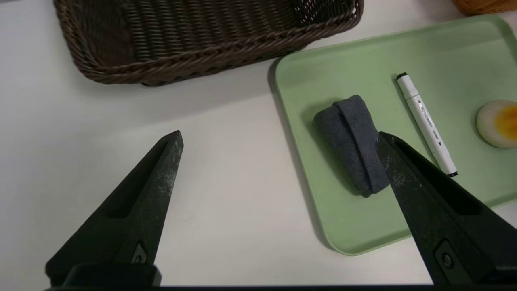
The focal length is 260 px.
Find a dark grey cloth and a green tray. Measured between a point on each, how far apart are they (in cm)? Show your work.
Dark grey cloth: at (343, 121), depth: about 30.8 cm
Green tray: at (455, 55), depth: about 39.0 cm
Offset across the image: about 22.5 cm
Depth offset = 39.0 - 30.8 = 8.2 cm
Straight-line distance = sqrt(offset across the image^2 + depth offset^2) = sqrt(22.5^2 + 8.2^2) = 23.9 cm
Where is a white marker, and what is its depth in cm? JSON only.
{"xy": [412, 95], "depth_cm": 35.2}
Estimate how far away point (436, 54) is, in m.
0.388
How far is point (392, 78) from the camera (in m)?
0.372
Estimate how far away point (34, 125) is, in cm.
31.8
